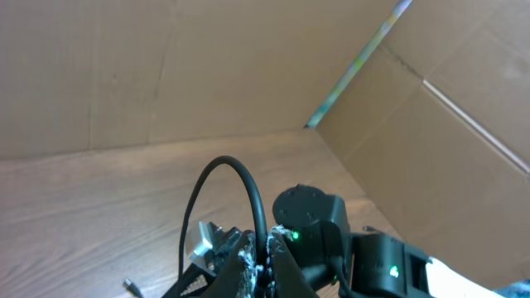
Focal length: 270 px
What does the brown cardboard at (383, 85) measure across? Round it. The brown cardboard at (383, 85): about 20 centimeters.
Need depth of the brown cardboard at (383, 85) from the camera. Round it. 100 centimeters.
